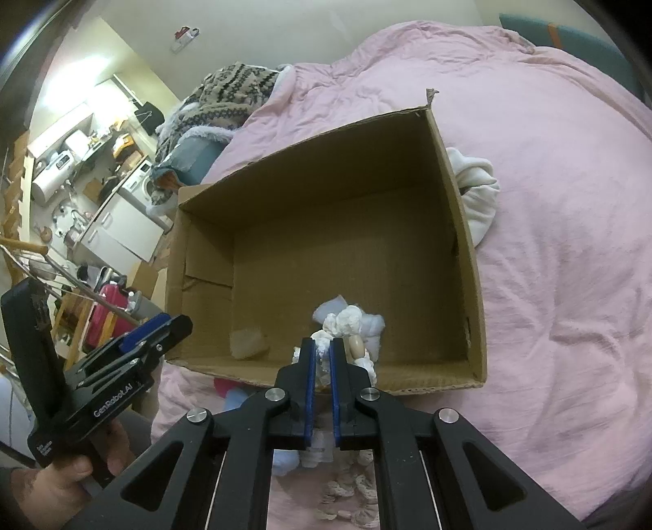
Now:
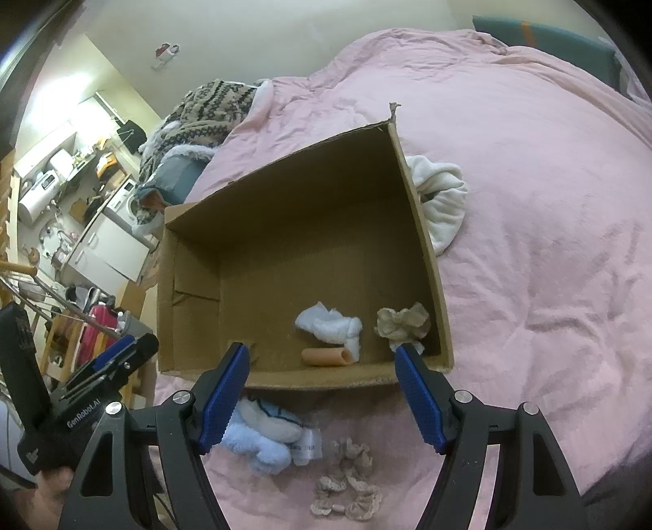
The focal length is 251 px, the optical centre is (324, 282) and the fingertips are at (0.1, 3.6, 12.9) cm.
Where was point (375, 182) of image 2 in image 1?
[406, 171]
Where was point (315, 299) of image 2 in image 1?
[335, 291]
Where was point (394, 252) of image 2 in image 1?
[422, 246]
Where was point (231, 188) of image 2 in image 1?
[249, 170]
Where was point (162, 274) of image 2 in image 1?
[173, 257]
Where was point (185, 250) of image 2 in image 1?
[197, 233]
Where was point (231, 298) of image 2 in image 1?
[244, 285]
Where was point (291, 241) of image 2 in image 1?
[311, 229]
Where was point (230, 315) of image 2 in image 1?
[243, 303]
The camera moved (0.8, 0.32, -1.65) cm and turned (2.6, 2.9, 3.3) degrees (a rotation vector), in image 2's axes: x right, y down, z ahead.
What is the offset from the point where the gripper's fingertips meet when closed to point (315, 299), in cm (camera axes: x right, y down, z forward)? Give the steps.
Same point in image 1: (335, 291)
Lens distortion: small
Corrected for the turn = (335, 291) rotated by (-2.6, -2.9, -3.3) degrees = (323, 302)
Shift in x = 323 − 315 = 8 px, too small to triangulate
Estimated depth ≈ 27.1 cm
Right of the camera = (x − centre x) × depth ÷ focal length = (315 − 324) × 27.1 ÷ 251 = -1.0 cm
Down from the camera = (y − centre y) × depth ÷ focal length = (299 − 282) × 27.1 ÷ 251 = 1.8 cm
Offset = (right, down, depth) − fingertips = (-1.0, 1.8, 27.1) − (0.1, 3.6, 12.9) = (-1.1, -1.8, 14.2) cm
Between the fingers? no
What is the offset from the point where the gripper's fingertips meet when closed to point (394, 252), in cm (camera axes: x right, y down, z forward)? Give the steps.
Same point in image 1: (422, 246)
Lens distortion: too large to triangulate
Estimated depth ≈ 24.5 cm
Right of the camera ≈ 7.1 cm
Down from the camera ≈ -3.1 cm
Offset = (right, down, depth) − fingertips = (7.1, -3.1, 24.5) − (0.1, 3.6, 12.9) = (7.0, -6.7, 11.6) cm
Between the fingers? no
